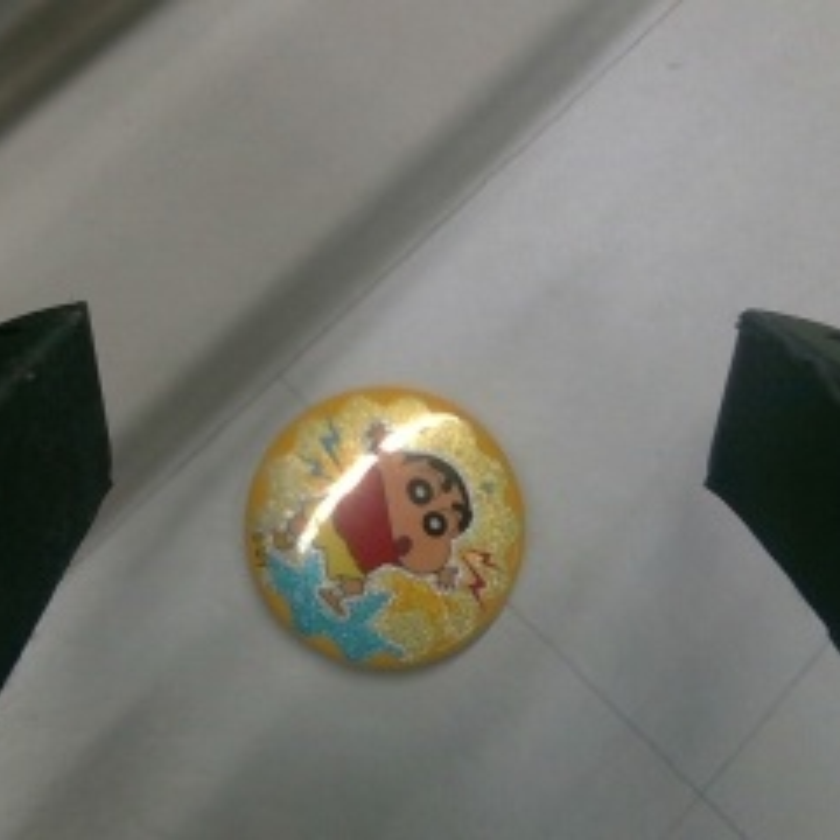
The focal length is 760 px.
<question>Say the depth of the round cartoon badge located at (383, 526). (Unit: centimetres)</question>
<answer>11.8 cm</answer>
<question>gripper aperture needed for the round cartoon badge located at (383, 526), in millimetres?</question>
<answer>43 mm</answer>
